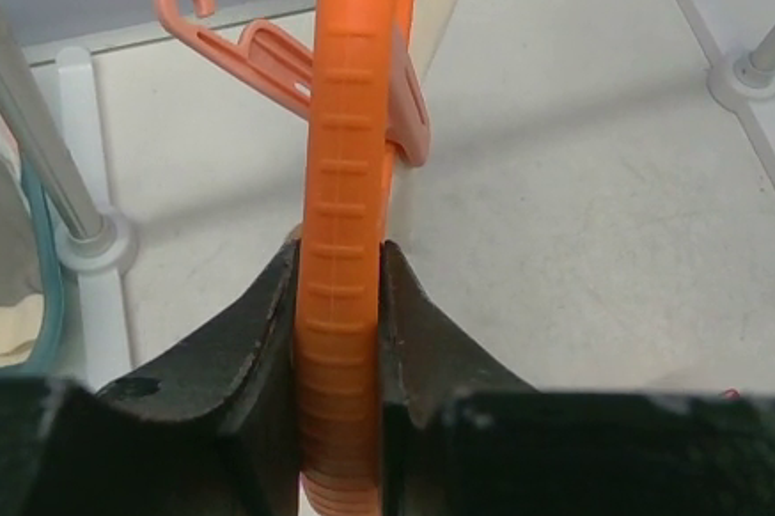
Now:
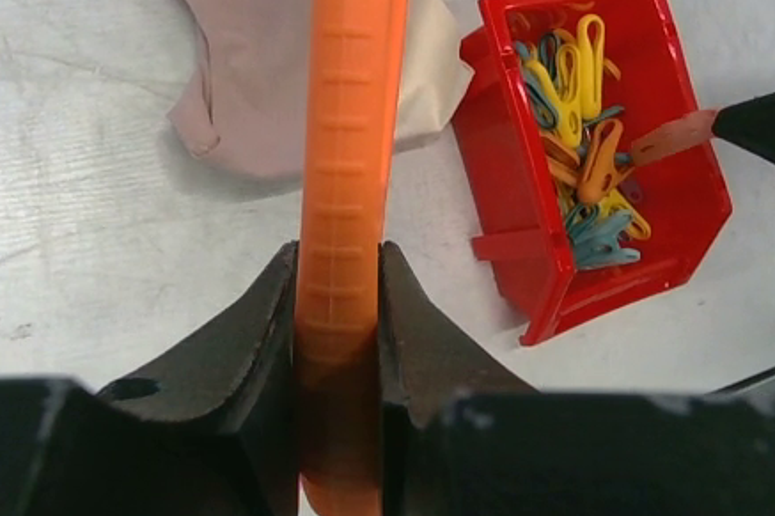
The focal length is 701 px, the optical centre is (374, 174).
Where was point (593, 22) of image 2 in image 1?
hidden
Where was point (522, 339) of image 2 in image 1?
out of view
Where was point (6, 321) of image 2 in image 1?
out of view
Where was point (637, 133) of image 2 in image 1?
out of view
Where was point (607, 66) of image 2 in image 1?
hidden
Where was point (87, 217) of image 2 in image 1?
out of view
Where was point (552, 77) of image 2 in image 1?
hidden
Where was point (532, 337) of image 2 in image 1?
out of view
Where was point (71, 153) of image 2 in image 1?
out of view
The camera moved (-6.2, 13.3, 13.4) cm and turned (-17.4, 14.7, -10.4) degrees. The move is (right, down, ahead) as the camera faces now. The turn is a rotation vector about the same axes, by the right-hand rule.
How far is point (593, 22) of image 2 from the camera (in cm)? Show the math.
Same point in image 1: hidden, so can't triangulate
Depth: about 39.2 cm
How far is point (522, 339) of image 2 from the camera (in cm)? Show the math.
Same point in image 1: out of view, so can't triangulate
Depth: about 37.6 cm
